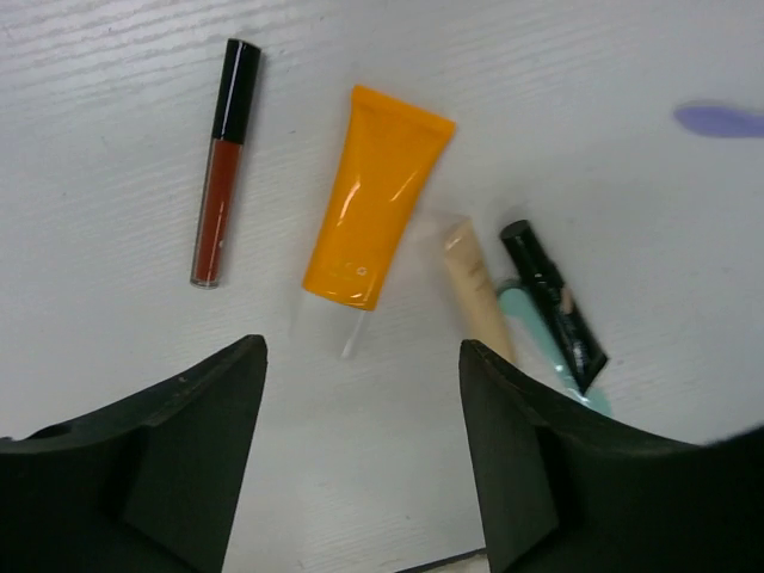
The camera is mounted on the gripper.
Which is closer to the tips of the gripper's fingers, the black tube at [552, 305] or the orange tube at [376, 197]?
The orange tube
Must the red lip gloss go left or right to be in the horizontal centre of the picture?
Right
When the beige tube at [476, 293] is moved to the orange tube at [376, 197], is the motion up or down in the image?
Up
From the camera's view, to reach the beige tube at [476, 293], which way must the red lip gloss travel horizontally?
Right
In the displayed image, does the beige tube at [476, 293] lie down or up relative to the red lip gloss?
Down
